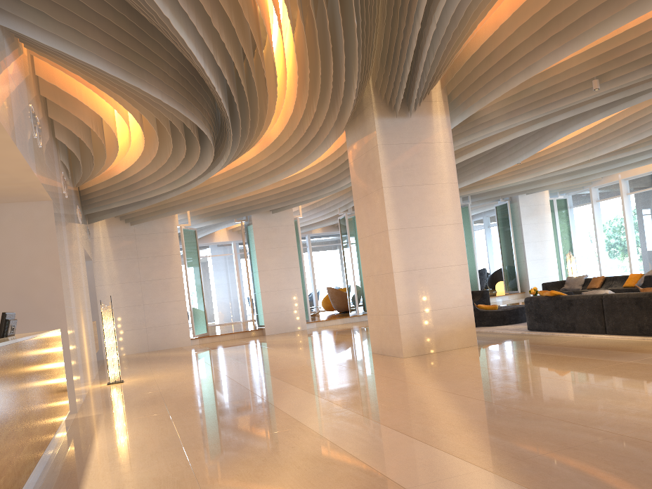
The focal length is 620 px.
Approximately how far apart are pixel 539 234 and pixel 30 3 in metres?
18.8

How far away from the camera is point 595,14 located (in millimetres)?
6653

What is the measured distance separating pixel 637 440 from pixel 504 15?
5.20m

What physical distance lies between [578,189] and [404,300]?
15.0 metres

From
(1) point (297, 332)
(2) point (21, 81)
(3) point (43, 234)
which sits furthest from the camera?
(1) point (297, 332)

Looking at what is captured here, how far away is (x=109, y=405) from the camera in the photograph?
788cm

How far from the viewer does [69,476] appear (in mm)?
4558

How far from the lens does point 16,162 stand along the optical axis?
19.1ft

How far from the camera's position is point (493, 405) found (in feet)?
16.6

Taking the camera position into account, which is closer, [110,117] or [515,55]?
[515,55]

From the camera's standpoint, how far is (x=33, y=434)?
4329 mm

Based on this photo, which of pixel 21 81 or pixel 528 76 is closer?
pixel 21 81

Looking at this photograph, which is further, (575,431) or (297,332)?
(297,332)

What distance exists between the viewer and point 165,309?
17550 millimetres

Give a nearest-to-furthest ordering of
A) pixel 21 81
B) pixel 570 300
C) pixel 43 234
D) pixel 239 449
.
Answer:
pixel 239 449 < pixel 21 81 < pixel 43 234 < pixel 570 300

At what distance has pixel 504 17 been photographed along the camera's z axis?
23.5 ft

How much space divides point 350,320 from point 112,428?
13.2 metres

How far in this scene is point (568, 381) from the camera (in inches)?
223

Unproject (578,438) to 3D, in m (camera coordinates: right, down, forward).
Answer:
(1.60, 1.23, 3.82)

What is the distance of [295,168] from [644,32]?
22.1 feet

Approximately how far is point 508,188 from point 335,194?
588 cm

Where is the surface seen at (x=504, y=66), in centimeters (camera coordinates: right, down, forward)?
(231, -229, 807)

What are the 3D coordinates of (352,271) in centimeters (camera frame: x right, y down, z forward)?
(82, 85, 1934)
